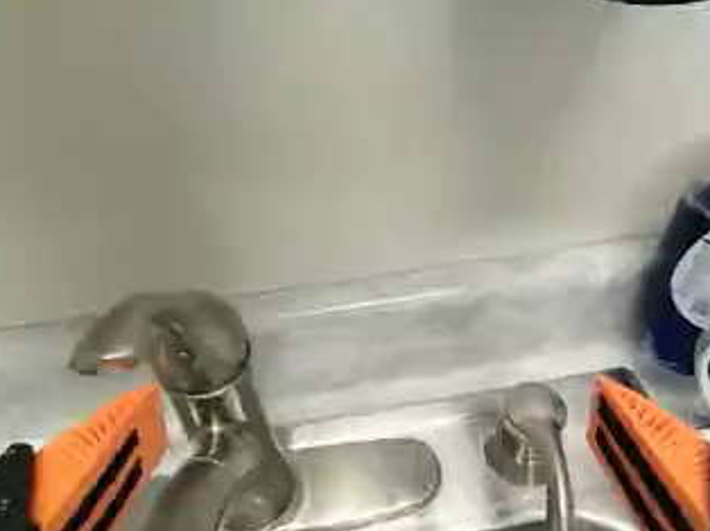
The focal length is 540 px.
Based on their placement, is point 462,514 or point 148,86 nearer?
point 148,86

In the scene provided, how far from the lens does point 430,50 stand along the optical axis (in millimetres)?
291

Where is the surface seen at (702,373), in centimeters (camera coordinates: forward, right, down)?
(34.3, 22.6, 7.1)

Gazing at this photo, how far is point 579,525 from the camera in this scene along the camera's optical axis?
0.363 meters

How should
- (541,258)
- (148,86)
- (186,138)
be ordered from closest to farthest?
(148,86)
(186,138)
(541,258)

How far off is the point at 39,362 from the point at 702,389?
1.460 ft

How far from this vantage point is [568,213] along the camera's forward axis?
39.1 centimetres

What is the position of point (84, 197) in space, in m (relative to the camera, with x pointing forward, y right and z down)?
(0.313, -0.154, -0.039)

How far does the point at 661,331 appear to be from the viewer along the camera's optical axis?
40.4cm

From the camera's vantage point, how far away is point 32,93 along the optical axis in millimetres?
269

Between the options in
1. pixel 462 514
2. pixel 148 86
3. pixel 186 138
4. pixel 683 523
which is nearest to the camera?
pixel 683 523

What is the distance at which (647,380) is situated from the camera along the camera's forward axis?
0.435 metres

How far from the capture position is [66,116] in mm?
279

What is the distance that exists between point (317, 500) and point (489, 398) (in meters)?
0.156

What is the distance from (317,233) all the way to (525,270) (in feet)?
0.531

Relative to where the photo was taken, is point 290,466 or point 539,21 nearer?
point 539,21

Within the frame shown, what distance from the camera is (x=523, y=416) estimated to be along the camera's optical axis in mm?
354

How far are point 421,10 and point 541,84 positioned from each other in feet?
0.295

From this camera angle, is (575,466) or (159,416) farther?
(575,466)

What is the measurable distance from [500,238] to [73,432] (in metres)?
0.317

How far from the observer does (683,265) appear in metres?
0.361

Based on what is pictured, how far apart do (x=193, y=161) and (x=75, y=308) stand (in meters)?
0.141

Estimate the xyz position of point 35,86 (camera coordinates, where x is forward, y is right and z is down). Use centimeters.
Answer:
(26.7, -15.6, -8.7)
